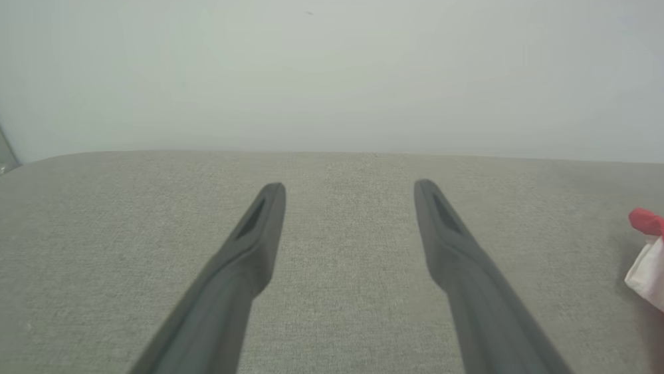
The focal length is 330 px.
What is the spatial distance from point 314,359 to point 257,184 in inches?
8.08

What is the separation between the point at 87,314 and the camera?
0.237 meters

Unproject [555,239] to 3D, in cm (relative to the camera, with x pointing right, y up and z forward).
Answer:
(21.5, -5.1, 29.6)

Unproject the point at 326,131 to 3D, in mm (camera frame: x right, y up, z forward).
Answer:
(-12, 102, 597)

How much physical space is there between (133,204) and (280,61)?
0.312 m

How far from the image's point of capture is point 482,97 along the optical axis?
55.9 cm

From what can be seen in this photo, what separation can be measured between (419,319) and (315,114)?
423 millimetres

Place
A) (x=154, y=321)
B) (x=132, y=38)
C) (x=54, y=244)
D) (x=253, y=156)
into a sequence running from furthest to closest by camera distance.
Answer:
1. (x=132, y=38)
2. (x=253, y=156)
3. (x=54, y=244)
4. (x=154, y=321)

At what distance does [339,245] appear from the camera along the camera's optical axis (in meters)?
0.287

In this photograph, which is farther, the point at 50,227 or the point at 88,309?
the point at 50,227

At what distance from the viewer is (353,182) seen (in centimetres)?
37.5

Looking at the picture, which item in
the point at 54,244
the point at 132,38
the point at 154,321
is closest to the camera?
the point at 154,321

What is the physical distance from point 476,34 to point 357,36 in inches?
7.72

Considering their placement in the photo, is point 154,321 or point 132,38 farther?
point 132,38

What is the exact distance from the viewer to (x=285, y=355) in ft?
0.698

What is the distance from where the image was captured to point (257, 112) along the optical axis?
579 mm

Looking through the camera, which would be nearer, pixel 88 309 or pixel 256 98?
pixel 88 309

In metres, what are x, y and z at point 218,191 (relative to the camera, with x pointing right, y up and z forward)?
(-0.119, -0.005, 0.357)

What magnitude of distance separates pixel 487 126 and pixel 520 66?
119 mm

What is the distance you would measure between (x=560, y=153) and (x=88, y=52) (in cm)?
87.2

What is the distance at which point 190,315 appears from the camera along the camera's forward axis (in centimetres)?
6.6

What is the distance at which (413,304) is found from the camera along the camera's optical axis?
240 mm

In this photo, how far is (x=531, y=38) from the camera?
502 mm
